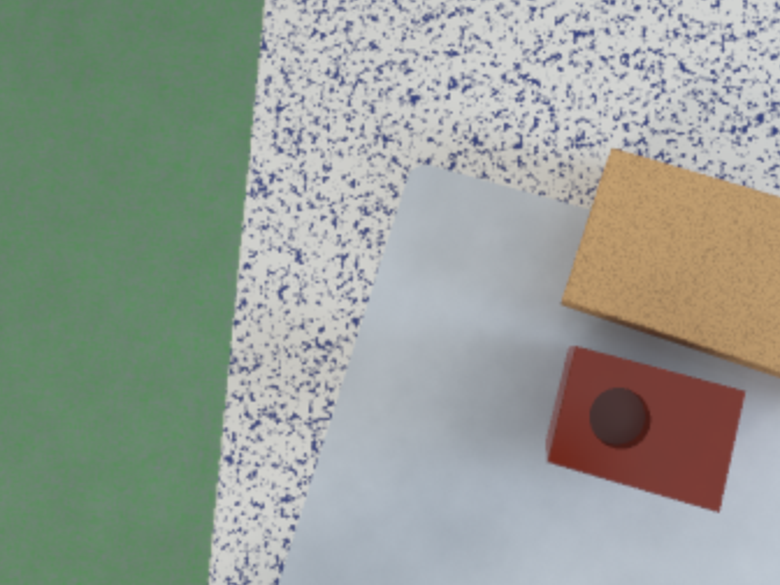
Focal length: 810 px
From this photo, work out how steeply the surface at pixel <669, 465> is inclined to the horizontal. Roughly 0 deg.
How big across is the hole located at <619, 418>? Roughly 2.5 cm.
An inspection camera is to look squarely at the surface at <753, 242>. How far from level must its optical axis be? Roughly 90 deg.
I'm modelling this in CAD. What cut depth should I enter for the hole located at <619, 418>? Roughly 1.9 cm.
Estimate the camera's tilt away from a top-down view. Roughly 11 deg.
